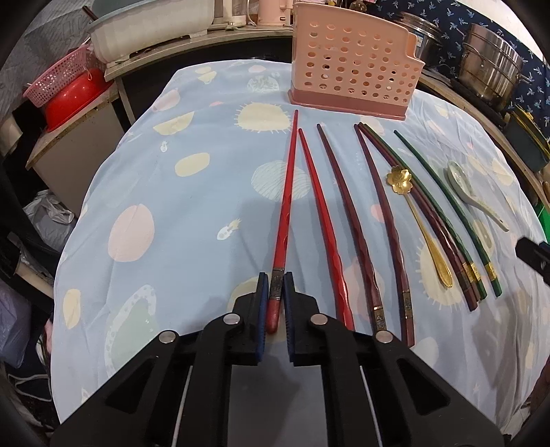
I'd like the distance from the camera to the point at (392, 108). Round it.
Answer:
The point at (392, 108) lies at roughly 24 cm from the camera.
I'd like the distance from the camera to the point at (449, 295). Round it.
Answer:
The point at (449, 295) lies at roughly 12 cm from the camera.
I'd like the distance from the camera to the point at (440, 259). Round it.
Answer:
The point at (440, 259) lies at roughly 14 cm from the camera.
I'd like the distance from the camera to the point at (180, 299). Round it.
Answer:
The point at (180, 299) lies at roughly 12 cm from the camera.
I'd like the distance from the camera to the point at (306, 144). Round it.
Answer:
The point at (306, 144) lies at roughly 20 cm from the camera.
I'd like the distance from the camera to the point at (121, 209). Round it.
Answer:
The point at (121, 209) lies at roughly 15 cm from the camera.
How far away from the viewer does the point at (156, 71) sit? Round it.
Answer:
The point at (156, 71) has a depth from the camera of 40 cm.
